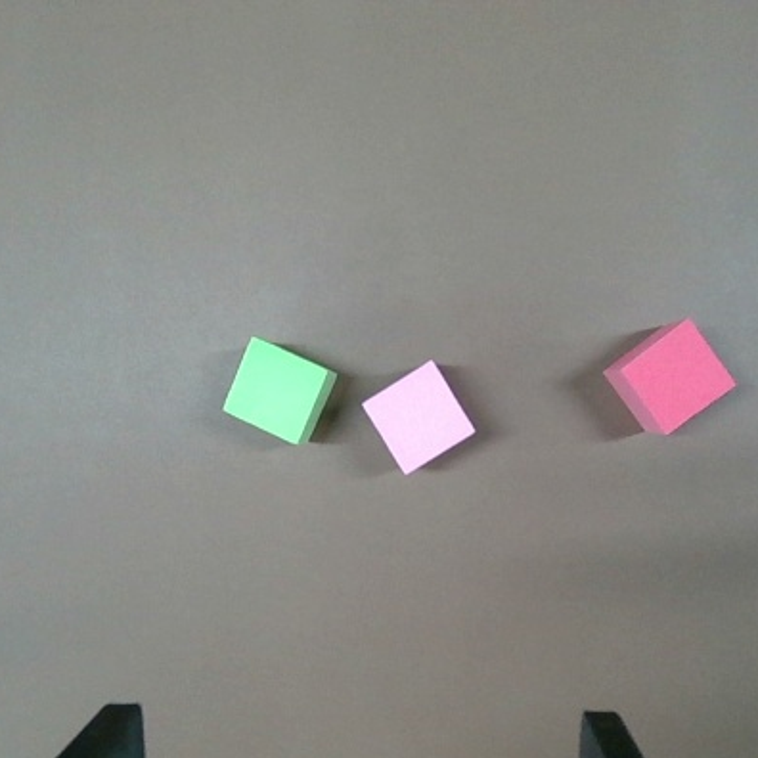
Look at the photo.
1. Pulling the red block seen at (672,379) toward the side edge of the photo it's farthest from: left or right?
left
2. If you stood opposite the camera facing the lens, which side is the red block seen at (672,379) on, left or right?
left
